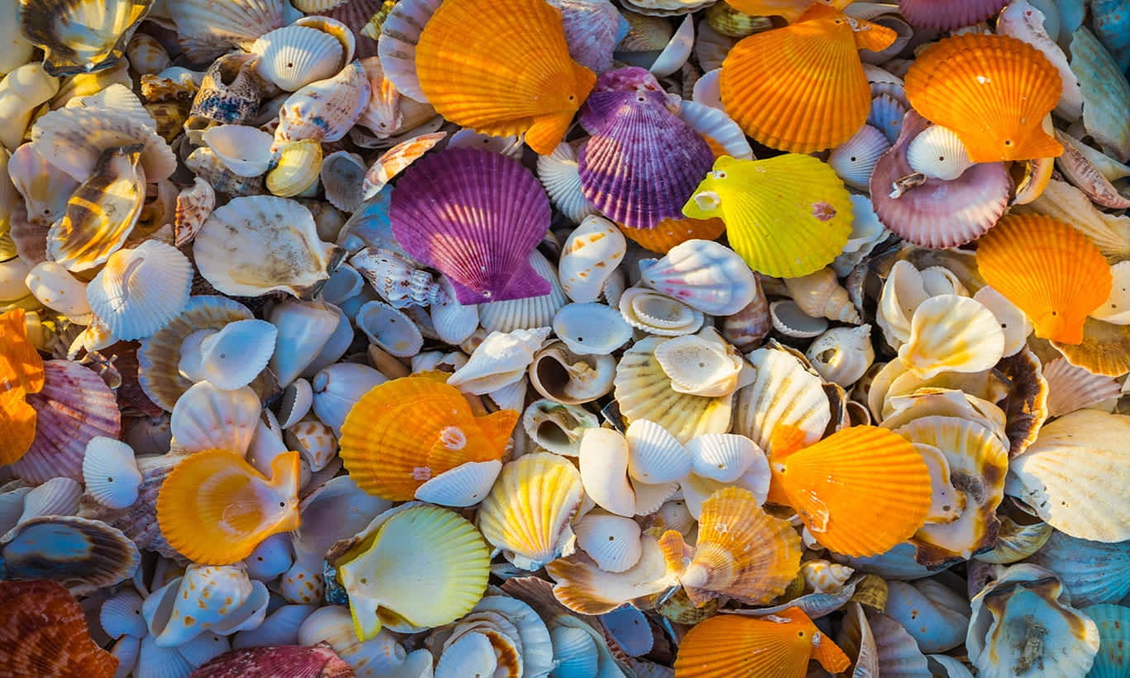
**Question:** So how far is the magenta scallop shell located at (639, 151) from the purple scallop shell located at (474, 222)? Reply in plain English.
**Answer:** It comes to 5.1cm.

**Question:** How far apart are the small white shell located at (141, 289) and the scallop shell located at (256, 260) in real space, point to point? Reply in plain English.
**Answer:** Roughly 3.4cm.

**Question:** What distance is there between the point at (402, 22) and the point at (815, 53)? Reply in plain English.
**Answer:** approx 11.9cm

**Question:** How far away from the viewer does the purple scallop shell located at (474, 222) sit? Reply in plain English.
**Answer:** Around 37.9cm.

